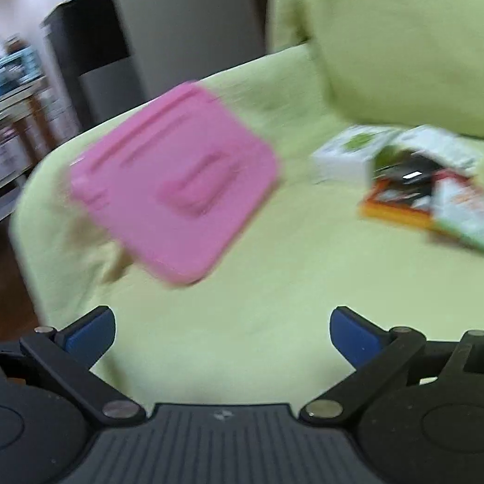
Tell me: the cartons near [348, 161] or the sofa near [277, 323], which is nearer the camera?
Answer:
The sofa.
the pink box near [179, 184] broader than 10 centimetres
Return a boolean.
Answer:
True
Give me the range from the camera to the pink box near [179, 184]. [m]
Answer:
About 0.370 metres.
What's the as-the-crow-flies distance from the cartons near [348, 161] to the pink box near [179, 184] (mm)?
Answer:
About 198 millimetres.
